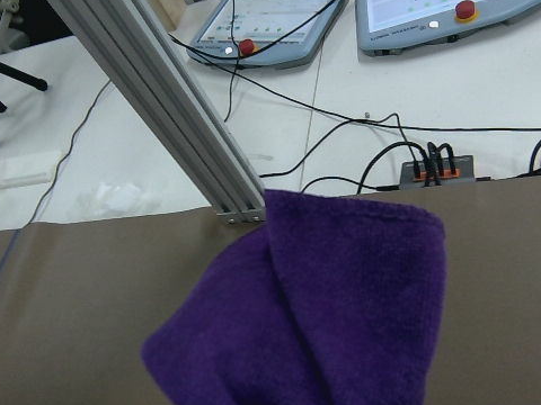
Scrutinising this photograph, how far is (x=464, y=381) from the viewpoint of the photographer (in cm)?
43.8

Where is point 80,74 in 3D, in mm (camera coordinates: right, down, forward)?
(-446, -301, 1245)

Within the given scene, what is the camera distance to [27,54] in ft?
4.668

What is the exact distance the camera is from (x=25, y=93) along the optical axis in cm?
129.6

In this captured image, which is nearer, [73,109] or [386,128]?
[386,128]

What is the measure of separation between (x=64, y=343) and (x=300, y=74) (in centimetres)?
58.5

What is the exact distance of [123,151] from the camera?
1.007 metres

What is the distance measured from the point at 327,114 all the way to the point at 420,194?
32.7 cm

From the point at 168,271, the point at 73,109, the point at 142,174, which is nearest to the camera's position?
the point at 168,271

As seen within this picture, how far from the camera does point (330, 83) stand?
89.2cm

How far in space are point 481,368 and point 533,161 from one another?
0.303m

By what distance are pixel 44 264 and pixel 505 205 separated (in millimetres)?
597

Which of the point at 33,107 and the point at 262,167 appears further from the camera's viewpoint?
the point at 33,107

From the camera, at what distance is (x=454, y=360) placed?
451mm

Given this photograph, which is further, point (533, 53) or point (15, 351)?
point (533, 53)

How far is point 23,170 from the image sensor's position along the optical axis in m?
1.088

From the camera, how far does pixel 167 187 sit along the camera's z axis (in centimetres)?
89.9

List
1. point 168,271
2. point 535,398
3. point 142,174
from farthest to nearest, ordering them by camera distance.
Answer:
point 142,174 > point 168,271 > point 535,398

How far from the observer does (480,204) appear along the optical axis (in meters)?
0.531

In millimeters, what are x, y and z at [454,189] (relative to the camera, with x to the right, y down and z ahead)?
(198, -14, 552)

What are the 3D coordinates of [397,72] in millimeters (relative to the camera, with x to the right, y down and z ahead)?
(207, -213, 846)

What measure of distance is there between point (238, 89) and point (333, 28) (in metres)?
0.211

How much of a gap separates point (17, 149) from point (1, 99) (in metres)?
0.246
